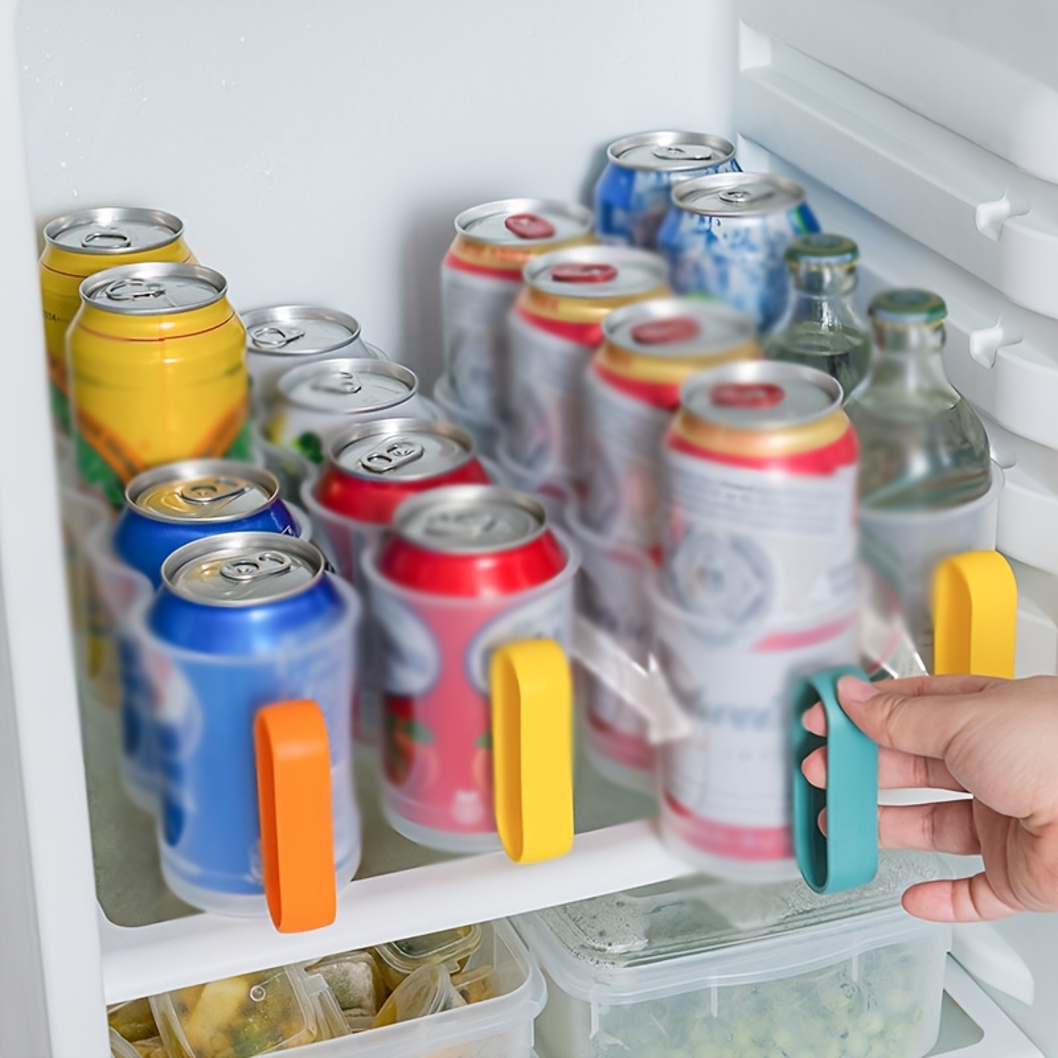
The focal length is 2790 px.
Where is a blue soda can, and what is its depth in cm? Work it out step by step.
Pixel: (220, 692)
Opposite edges: (222, 911), (259, 533)
Span in the image = √((259 − 222)² + (911 − 533)²) = 380 px
Real span ≈ 12.8 cm
Depth = focal length × real span ÷ span in the image = 2790 × 12.8 ÷ 380 = 94.0 cm
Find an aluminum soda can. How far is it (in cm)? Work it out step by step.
Pixel: (750, 599)
Opposite edges: (726, 873), (774, 365)
Span in the image = √((774 − 726)² + (873 − 365)²) = 510 px
Real span ≈ 17.0 cm
Depth = focal length × real span ÷ span in the image = 2790 × 17.0 ÷ 510 = 93.0 cm
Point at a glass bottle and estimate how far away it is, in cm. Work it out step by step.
Pixel: (915, 414)
Opposite edges: (899, 290), (929, 509)
Span in the image = √((929 − 899)² + (509 − 290)²) = 221 px
Real span ≈ 7.5 cm
Depth = focal length × real span ÷ span in the image = 2790 × 7.5 ÷ 221 = 94.7 cm
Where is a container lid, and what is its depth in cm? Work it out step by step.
Pixel: (720, 931)
Opposite edges: (537, 955), (946, 872)
Span in the image = √((946 − 537)² + (955 − 872)²) = 417 px
Real span ≈ 17.8 cm
Depth = focal length × real span ÷ span in the image = 2790 × 17.8 ÷ 417 = 119.1 cm
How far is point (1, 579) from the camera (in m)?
0.918
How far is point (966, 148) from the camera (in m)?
1.027
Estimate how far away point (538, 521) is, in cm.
94.7
